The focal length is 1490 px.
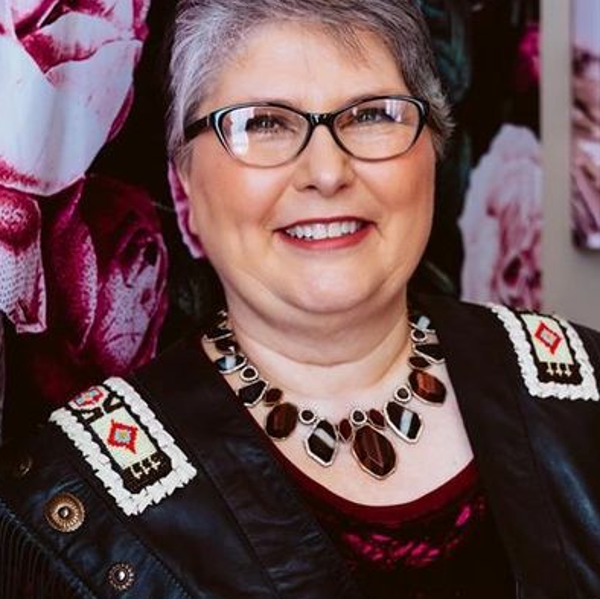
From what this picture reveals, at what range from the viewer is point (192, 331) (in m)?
1.43

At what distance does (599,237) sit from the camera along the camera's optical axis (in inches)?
87.6

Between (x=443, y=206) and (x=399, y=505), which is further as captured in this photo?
(x=443, y=206)

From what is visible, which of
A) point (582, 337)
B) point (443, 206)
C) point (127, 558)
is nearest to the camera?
point (127, 558)

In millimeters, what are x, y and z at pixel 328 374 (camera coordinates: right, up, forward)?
(26, -69, 1386)

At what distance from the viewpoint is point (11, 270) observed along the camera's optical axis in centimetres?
130

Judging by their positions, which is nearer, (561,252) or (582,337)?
(582,337)

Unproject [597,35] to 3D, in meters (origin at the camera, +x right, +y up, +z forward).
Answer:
(0.44, 0.39, 2.19)

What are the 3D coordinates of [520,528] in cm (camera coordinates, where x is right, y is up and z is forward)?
(20, -20, 134)

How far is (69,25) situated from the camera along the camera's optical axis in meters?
1.35

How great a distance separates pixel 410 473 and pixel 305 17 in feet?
1.37

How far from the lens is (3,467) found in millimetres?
1238

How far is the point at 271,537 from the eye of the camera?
1.26 meters

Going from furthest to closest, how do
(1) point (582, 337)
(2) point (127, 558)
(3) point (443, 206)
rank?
(3) point (443, 206) → (1) point (582, 337) → (2) point (127, 558)

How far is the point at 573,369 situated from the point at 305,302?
12.1 inches

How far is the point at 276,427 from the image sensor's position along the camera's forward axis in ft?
4.40

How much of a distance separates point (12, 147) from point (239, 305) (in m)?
0.25

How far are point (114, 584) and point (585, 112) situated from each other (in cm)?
125

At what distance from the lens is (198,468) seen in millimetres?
1281

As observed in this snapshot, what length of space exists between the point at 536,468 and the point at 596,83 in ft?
3.18

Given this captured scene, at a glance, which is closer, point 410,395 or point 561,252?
point 410,395

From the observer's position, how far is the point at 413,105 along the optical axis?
1.35m

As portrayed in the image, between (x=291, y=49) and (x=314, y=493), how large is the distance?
39 cm
